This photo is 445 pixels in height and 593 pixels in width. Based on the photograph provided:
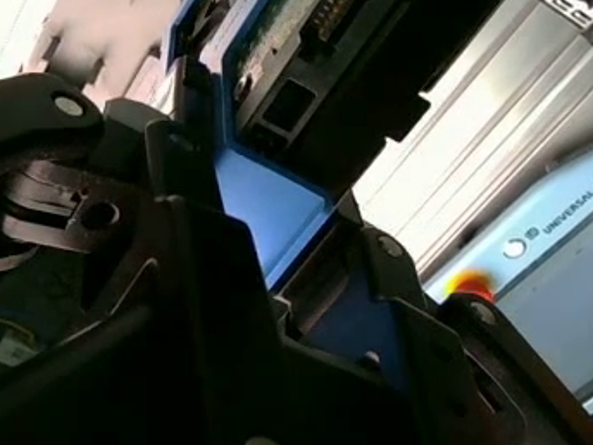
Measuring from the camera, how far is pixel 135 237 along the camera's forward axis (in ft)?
0.333

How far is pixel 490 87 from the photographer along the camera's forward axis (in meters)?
0.508

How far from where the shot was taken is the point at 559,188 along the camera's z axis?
20.59 inches

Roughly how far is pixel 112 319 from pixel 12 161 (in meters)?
0.029

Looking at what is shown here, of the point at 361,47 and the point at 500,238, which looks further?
the point at 500,238

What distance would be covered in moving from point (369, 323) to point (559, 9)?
292 millimetres

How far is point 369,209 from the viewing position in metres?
0.560

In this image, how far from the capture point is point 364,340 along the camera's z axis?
11.3 centimetres

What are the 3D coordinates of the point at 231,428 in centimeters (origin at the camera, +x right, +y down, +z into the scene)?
(-0.7, 2.1, 6.9)

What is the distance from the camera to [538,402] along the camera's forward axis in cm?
11.7

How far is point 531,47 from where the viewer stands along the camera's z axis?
0.494 metres

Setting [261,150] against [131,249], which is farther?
[261,150]

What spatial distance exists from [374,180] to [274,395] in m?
0.475

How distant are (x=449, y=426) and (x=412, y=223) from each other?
1.601ft

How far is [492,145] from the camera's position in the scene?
0.537m

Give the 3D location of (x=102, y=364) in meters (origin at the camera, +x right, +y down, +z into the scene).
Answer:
(-0.022, 0.016, 0.075)

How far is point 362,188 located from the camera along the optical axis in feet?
1.796

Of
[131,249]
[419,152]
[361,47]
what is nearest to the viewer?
[131,249]

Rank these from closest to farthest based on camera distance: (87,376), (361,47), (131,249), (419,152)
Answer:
(87,376) < (131,249) < (361,47) < (419,152)

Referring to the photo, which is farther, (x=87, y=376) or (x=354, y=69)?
(x=354, y=69)

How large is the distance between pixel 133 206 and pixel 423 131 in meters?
0.435

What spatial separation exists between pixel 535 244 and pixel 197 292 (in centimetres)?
50.5

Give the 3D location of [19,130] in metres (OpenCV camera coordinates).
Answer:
(-0.040, -0.013, 0.095)
